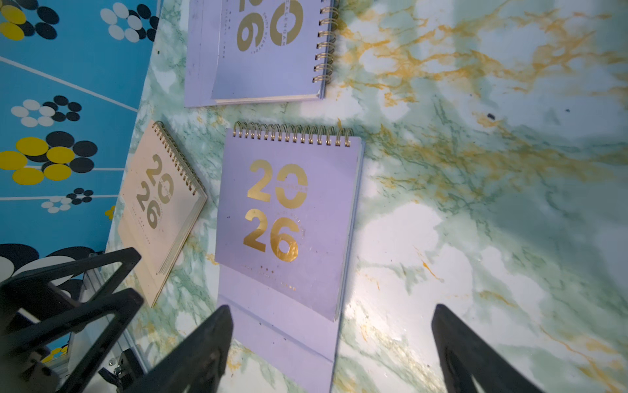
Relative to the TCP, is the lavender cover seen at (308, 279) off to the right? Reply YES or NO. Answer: NO
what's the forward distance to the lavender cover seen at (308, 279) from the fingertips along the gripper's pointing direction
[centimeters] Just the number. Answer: 7.6
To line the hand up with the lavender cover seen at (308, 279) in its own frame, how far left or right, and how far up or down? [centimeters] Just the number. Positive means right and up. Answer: -1.6, -5.9
